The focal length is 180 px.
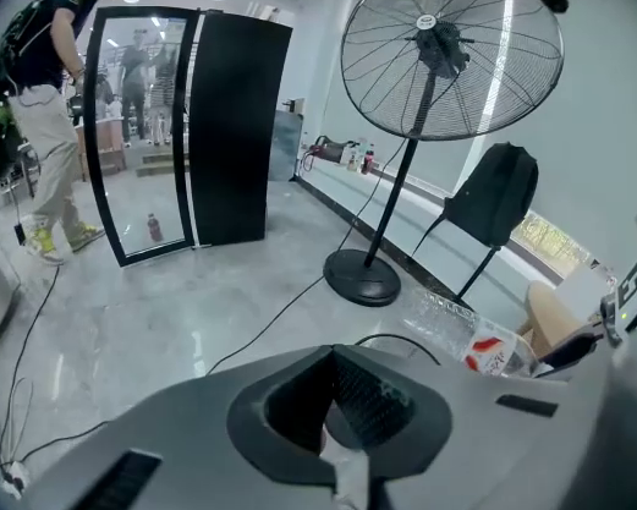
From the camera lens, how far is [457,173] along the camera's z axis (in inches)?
32.53

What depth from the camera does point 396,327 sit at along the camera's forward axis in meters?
0.693

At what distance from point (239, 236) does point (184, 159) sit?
1.479ft

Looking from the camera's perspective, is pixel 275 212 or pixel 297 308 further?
pixel 275 212

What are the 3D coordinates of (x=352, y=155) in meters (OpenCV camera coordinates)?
(0.251, -0.753, 1.291)

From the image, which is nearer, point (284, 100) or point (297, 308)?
point (297, 308)

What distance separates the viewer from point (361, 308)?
751 mm

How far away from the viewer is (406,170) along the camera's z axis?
2.044 ft

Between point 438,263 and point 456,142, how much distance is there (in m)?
0.701

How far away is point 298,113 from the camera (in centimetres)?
184.3

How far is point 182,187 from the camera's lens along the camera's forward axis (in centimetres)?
66.0

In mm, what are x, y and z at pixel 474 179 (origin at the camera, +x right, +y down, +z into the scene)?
(702, -350, 643)

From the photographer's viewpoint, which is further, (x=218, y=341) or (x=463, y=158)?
(x=463, y=158)

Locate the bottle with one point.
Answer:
[470,336]

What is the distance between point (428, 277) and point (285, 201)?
1.286 m

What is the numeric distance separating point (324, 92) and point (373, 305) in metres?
2.265

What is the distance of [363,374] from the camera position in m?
0.075

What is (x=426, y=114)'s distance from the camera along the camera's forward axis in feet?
1.472
